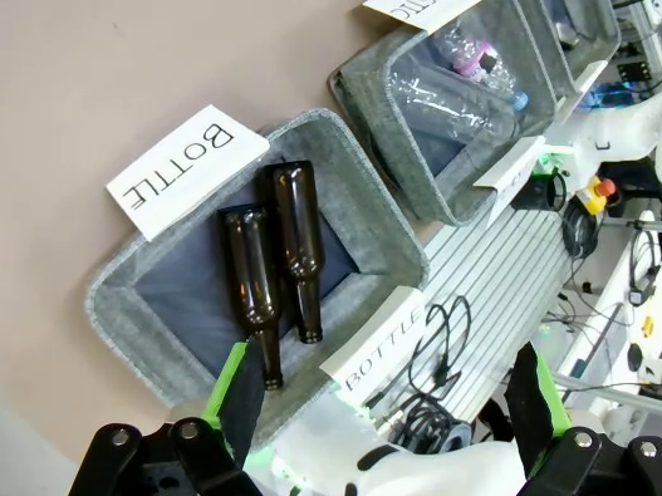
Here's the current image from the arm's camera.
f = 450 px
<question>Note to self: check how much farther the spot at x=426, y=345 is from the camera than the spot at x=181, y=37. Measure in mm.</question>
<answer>The spot at x=426, y=345 sits deeper in the scene than the spot at x=181, y=37, by 343 mm.</answer>
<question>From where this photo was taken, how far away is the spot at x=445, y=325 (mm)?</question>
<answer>In this image, the depth of the spot at x=445, y=325 is roughly 760 mm.</answer>
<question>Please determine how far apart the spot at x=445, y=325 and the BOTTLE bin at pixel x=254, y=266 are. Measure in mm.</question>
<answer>A straight line from the spot at x=445, y=325 to the BOTTLE bin at pixel x=254, y=266 would be 442 mm long.</answer>
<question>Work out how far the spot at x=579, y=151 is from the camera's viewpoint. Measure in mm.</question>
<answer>The camera sees the spot at x=579, y=151 at a depth of 797 mm.</answer>
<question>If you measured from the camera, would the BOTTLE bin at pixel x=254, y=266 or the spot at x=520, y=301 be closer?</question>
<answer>Looking at the BOTTLE bin at pixel x=254, y=266 and the spot at x=520, y=301, what sits nearer the lens is the BOTTLE bin at pixel x=254, y=266.</answer>
